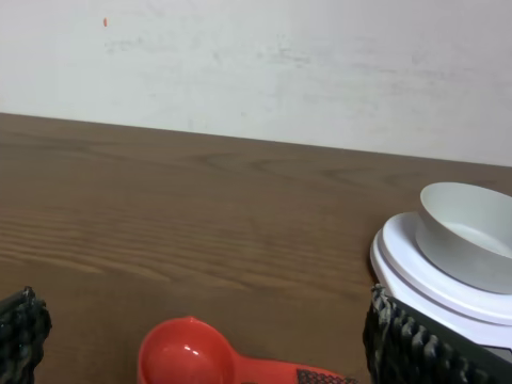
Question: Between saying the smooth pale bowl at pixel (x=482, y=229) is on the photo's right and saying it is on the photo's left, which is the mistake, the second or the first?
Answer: The second.

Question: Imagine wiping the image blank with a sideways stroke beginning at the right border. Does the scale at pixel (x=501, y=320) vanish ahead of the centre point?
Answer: Yes.

